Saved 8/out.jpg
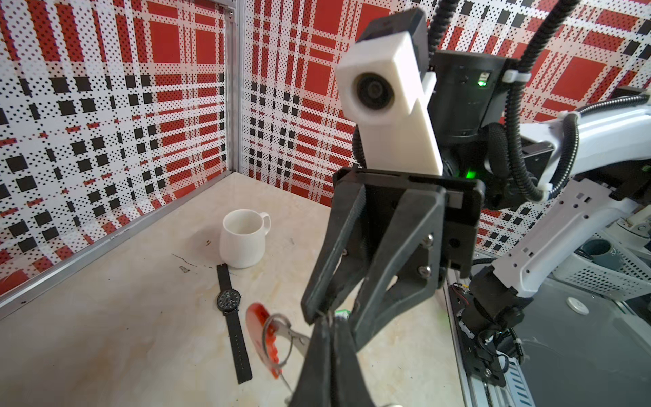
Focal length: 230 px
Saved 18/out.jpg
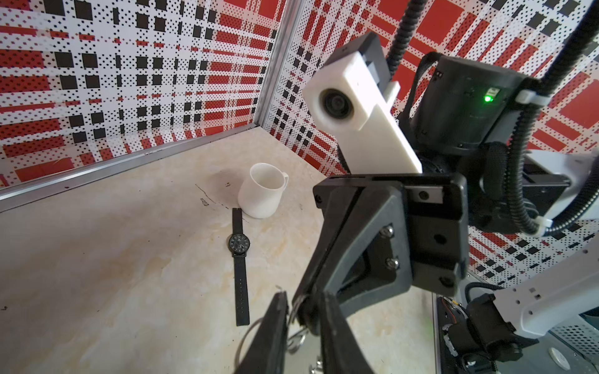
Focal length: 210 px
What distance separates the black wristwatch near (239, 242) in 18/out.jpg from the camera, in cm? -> 40.8 cm
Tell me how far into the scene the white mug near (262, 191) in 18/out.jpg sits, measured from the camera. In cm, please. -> 42.6 cm
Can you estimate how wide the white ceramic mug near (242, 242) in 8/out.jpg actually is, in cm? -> 9.0 cm
